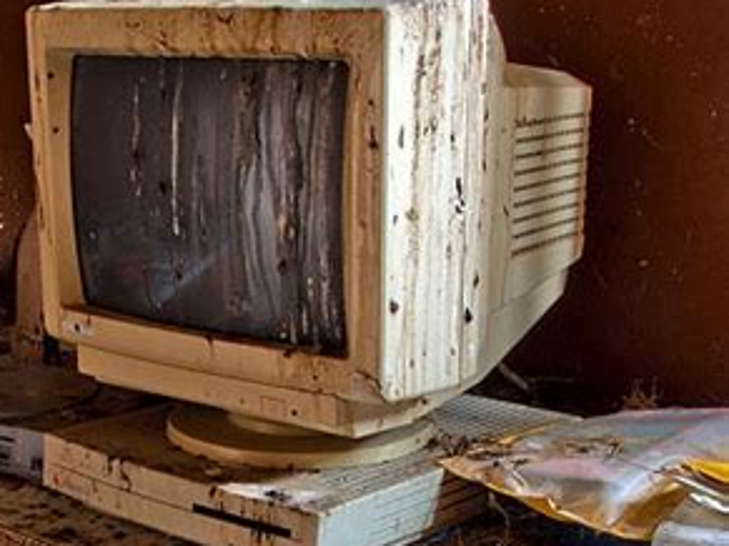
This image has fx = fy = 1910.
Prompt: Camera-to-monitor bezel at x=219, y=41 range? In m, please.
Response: Around 1.52 m.

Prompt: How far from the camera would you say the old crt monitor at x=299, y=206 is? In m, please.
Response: Around 1.54 m.

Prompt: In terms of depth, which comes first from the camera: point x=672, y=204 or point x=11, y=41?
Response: Point x=672, y=204.

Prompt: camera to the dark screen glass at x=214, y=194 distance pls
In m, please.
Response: Around 1.59 m.

